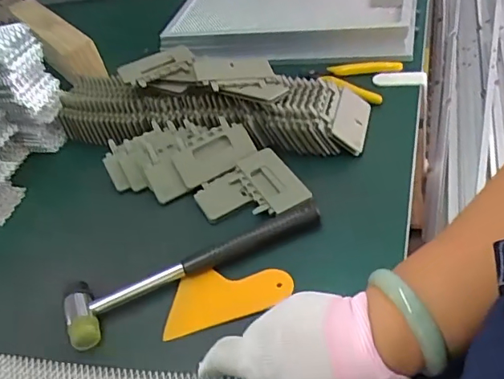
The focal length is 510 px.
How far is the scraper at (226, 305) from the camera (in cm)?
43.7
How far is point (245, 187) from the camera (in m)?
0.501
